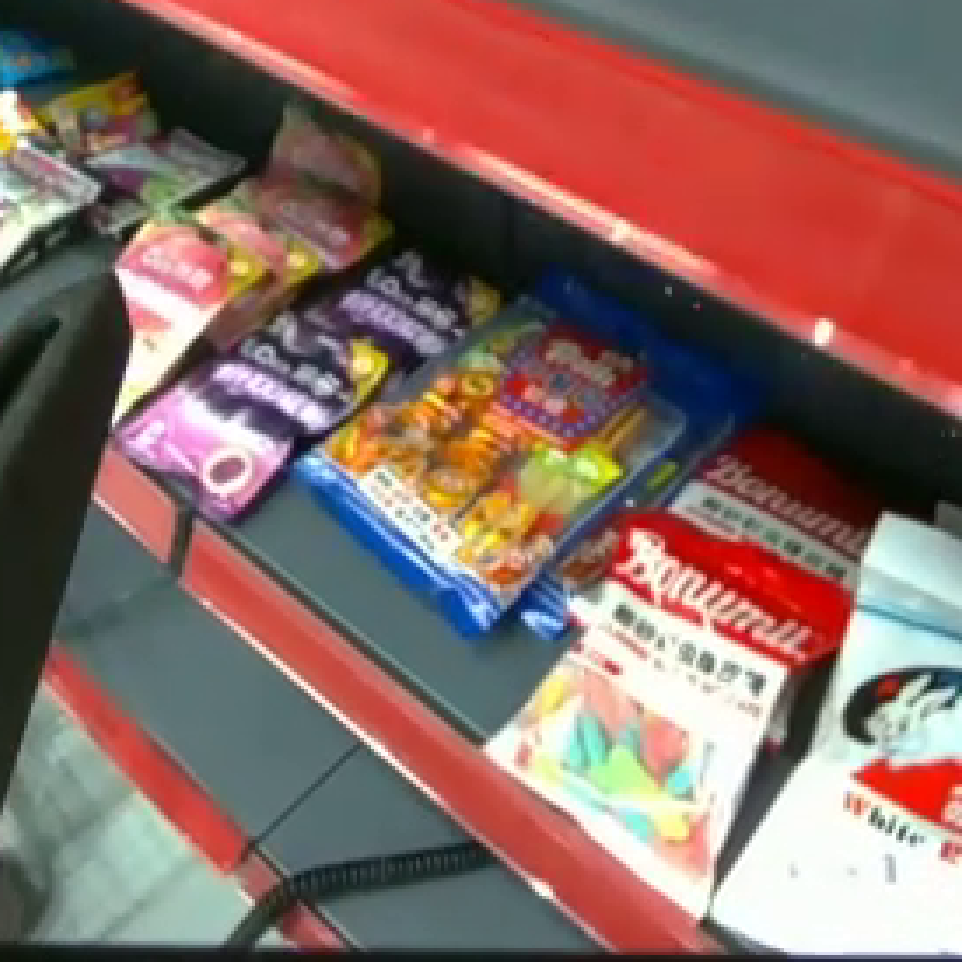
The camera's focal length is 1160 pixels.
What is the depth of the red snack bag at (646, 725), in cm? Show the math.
Actual size ≈ 15.9 cm
Edges: (593, 833), (737, 545)
Size in pixels = √((737 − 593)² + (833 − 545)²) = 322 px
Depth = focal length × actual size ÷ size in pixels = 1160 × 15.9 ÷ 322 = 57.3 cm
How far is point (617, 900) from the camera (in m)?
0.536
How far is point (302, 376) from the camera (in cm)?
74.2
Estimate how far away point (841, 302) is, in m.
0.227
